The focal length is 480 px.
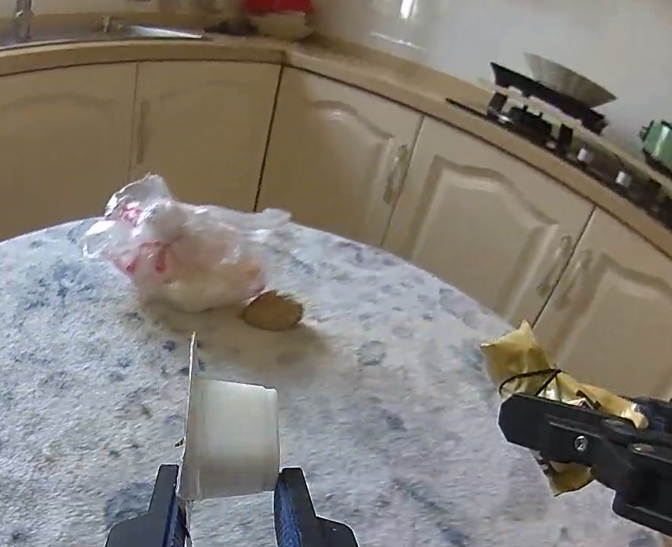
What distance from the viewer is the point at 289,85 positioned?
1.145m

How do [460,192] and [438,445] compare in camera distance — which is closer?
[438,445]

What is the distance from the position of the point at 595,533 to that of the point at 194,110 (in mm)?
997

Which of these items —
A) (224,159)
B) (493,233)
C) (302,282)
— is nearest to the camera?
(302,282)

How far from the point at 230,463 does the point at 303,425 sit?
0.143 metres

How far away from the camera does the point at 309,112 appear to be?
114.3 centimetres

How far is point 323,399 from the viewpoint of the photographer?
0.265 m

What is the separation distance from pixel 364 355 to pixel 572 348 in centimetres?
78.7

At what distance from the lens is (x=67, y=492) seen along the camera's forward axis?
0.169 metres

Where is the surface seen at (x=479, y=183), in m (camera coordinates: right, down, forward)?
(0.294, -0.186, 0.962)

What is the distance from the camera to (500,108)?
3.853 ft

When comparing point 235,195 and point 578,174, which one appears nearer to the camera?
point 578,174

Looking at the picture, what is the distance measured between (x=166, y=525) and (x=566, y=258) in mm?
954

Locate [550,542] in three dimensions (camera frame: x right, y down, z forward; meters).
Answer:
(0.125, 0.136, 0.222)

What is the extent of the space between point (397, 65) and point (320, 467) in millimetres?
1572

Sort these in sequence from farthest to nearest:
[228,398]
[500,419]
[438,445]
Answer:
[438,445] > [500,419] > [228,398]

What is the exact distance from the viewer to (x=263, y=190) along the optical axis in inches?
51.12

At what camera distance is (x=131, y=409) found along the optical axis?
220 mm

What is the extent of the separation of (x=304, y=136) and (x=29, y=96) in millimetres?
656

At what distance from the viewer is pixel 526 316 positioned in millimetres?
979

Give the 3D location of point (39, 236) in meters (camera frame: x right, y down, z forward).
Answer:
(-0.220, -0.036, 0.326)

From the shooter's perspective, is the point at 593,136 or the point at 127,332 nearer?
the point at 127,332

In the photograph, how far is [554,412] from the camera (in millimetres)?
154
